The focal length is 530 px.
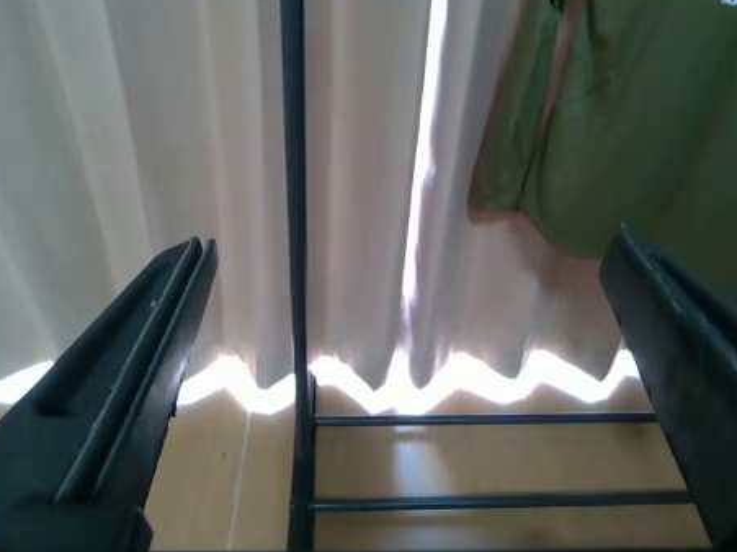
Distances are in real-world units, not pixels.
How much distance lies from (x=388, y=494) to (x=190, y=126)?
631 mm

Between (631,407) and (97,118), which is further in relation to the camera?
(631,407)

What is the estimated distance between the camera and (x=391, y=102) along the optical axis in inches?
27.58

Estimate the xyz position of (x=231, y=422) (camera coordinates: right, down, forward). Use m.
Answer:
(-0.246, 0.261, 0.955)

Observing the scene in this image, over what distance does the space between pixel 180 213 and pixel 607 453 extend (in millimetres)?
812

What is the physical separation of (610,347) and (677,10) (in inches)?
24.76

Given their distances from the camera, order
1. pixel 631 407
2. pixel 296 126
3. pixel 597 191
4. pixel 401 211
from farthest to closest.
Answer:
pixel 631 407, pixel 401 211, pixel 597 191, pixel 296 126

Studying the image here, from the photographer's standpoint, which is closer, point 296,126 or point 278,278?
point 296,126

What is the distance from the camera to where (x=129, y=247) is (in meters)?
0.819

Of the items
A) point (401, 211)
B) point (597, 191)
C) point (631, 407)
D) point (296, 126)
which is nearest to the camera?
point (296, 126)

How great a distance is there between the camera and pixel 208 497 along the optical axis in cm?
84.4

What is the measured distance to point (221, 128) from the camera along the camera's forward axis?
0.724 meters

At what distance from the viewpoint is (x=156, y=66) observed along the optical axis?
654 mm

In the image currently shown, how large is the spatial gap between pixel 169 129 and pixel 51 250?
29.6 centimetres

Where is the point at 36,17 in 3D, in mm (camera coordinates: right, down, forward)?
(-393, -307, 626)

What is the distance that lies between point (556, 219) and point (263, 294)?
473 mm

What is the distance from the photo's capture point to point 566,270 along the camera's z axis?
87.2cm

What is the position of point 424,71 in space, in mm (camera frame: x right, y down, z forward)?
(69, -258, 669)

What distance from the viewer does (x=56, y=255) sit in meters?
0.827

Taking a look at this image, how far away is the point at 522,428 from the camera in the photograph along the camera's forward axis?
96.2 centimetres

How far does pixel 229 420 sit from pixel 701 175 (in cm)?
80.8

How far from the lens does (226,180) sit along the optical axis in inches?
30.43

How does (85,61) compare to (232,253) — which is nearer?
(85,61)
